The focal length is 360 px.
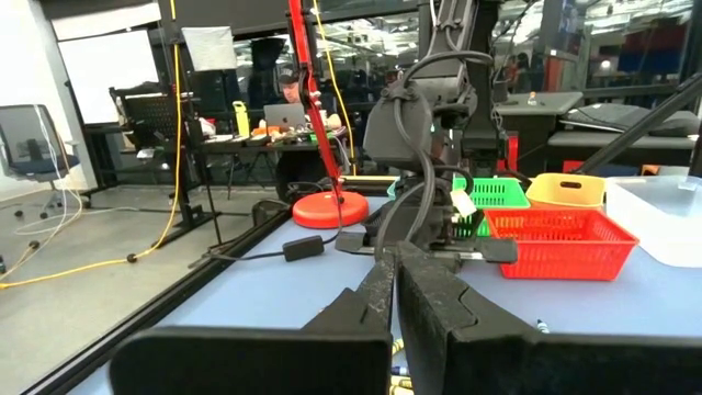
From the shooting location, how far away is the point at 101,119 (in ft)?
12.31

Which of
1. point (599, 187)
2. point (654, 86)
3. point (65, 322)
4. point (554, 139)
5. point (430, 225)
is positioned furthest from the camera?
point (654, 86)

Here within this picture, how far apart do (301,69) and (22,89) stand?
4533 millimetres

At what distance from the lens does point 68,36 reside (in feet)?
11.81

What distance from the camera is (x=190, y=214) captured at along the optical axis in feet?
9.61

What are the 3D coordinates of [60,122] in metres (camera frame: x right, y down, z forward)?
(-3.159, -0.848, 3.784)

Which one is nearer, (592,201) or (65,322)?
(592,201)

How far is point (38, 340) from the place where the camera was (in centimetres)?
166.0

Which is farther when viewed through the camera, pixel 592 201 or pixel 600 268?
pixel 592 201

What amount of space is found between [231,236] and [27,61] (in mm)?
2972

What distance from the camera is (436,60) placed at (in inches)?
14.76

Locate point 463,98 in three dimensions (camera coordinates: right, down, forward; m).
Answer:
(0.111, -0.105, 0.361)

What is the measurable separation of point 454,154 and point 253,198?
3.46m

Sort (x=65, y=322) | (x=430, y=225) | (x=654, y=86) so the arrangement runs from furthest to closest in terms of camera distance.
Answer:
(x=654, y=86) > (x=65, y=322) > (x=430, y=225)

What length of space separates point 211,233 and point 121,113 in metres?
1.05

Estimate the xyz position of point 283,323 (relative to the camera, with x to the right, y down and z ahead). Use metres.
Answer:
(-0.077, 0.134, 0.389)

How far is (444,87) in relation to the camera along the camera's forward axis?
0.36m

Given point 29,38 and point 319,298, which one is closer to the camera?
point 319,298

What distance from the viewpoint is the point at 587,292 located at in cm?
40.0

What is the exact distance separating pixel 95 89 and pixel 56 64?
55.4 centimetres

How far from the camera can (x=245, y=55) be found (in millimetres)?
3481

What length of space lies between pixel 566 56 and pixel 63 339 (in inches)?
92.51

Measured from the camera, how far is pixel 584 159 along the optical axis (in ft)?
3.04
